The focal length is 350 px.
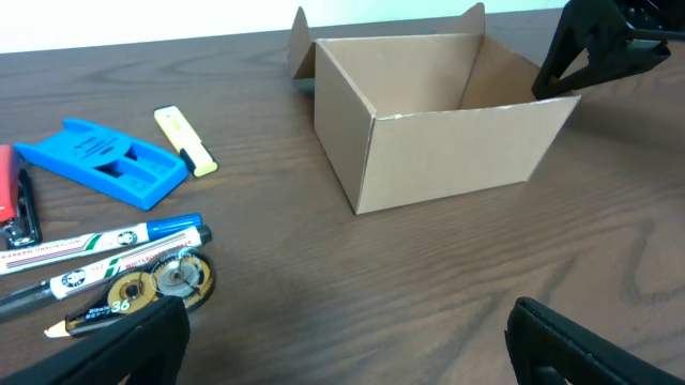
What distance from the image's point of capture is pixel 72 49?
1.555 feet

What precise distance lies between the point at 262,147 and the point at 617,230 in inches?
13.75

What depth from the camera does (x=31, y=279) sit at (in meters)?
0.235

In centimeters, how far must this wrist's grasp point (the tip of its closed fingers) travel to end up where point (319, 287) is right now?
16.1

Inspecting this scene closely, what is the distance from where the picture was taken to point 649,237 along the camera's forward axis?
1.035 ft

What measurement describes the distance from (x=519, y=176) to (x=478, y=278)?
13.3 centimetres

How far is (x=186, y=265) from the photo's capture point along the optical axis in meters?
0.241

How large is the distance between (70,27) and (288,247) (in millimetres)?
467

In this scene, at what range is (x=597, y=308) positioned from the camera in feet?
0.849

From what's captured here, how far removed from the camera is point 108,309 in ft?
0.703

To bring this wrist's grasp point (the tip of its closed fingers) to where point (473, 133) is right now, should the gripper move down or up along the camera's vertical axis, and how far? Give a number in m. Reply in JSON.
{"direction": "up", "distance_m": 0.080}

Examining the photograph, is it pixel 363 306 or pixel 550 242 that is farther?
pixel 550 242

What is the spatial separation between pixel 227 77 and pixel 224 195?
0.218 m

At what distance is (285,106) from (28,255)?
10.83 inches

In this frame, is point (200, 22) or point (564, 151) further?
point (200, 22)

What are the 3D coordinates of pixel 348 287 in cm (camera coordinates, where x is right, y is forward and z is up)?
(0.3, 25.4, -6.9)

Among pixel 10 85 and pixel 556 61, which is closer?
pixel 556 61

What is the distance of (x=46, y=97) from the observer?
0.389m

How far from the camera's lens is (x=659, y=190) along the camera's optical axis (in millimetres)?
365

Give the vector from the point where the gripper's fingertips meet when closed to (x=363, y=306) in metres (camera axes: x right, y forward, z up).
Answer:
(0.014, 0.149, -0.046)

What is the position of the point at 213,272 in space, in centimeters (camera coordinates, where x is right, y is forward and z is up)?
(-9.5, 25.1, -5.7)

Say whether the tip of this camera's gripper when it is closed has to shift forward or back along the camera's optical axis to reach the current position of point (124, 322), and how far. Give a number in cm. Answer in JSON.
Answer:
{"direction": "back", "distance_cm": 1.9}

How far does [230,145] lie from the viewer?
35.6 cm

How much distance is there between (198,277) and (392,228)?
156mm

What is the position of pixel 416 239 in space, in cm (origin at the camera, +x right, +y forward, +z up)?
(6.0, 29.1, -3.9)

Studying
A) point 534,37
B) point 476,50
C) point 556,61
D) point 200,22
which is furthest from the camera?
point 534,37

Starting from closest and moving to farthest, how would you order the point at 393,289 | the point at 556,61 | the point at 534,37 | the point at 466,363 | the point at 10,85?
1. the point at 466,363
2. the point at 393,289
3. the point at 556,61
4. the point at 10,85
5. the point at 534,37
